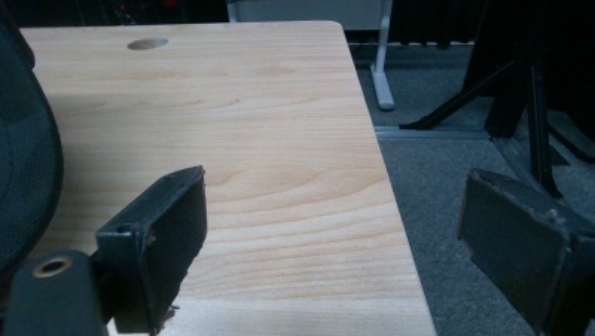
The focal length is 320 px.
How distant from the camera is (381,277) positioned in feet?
0.472

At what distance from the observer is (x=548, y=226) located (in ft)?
0.207

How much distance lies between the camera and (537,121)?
37.97 inches

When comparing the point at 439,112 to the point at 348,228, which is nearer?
the point at 348,228

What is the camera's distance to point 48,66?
364 mm

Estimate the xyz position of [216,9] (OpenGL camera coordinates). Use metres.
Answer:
(-0.399, 0.780, -1.594)

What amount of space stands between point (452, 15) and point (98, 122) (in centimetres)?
224.7

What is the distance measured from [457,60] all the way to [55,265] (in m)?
2.221

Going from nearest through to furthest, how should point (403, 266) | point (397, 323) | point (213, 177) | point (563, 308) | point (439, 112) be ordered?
point (563, 308), point (397, 323), point (403, 266), point (213, 177), point (439, 112)

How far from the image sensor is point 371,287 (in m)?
0.140

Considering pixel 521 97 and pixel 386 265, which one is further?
pixel 521 97

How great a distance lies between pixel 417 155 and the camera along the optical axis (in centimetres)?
116.5

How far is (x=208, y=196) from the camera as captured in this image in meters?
0.188

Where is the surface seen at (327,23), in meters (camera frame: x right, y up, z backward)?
(0.043, 0.205, -0.457)

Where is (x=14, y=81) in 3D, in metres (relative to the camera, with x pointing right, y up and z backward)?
(-0.111, 0.034, -0.127)

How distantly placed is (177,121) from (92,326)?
8.99 inches

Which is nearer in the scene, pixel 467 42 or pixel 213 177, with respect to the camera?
pixel 213 177

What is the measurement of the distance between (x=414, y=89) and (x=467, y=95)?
0.502 metres

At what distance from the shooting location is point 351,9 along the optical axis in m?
1.580

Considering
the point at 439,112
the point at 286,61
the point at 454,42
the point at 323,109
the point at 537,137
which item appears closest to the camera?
the point at 323,109

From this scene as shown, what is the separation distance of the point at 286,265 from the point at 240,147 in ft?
0.335

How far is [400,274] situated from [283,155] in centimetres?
10.7

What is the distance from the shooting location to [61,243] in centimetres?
16.4
